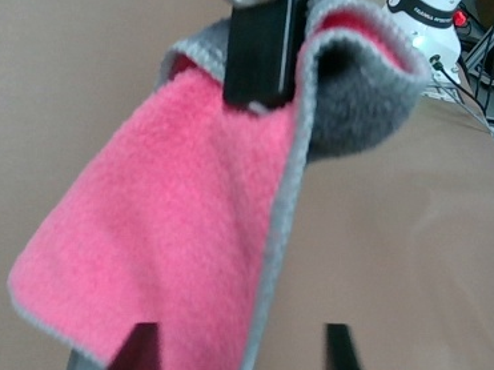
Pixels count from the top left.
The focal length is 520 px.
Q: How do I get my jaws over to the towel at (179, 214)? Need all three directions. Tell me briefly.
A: About 2.3 centimetres left, 3.9 centimetres up and 2.1 centimetres forward.
